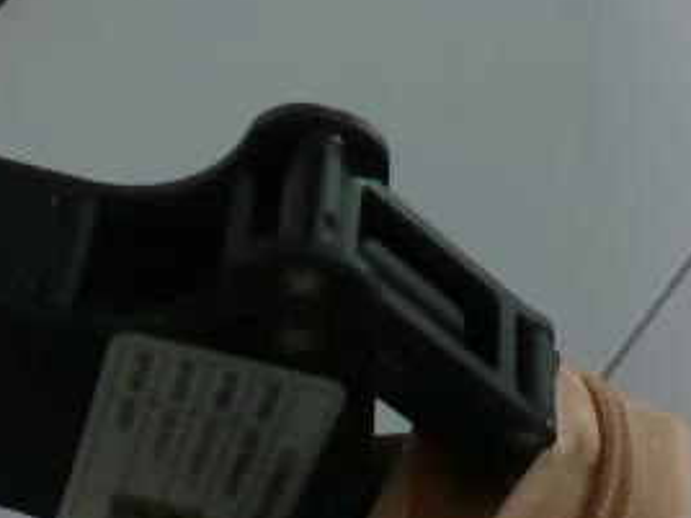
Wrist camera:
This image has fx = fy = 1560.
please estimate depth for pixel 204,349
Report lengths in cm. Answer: 20.8 cm
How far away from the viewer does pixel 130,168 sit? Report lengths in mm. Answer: 702 mm
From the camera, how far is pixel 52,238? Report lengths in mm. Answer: 217 mm
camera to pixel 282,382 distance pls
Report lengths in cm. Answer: 21.1 cm
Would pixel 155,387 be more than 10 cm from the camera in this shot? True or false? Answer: True
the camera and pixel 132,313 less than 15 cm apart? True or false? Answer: False
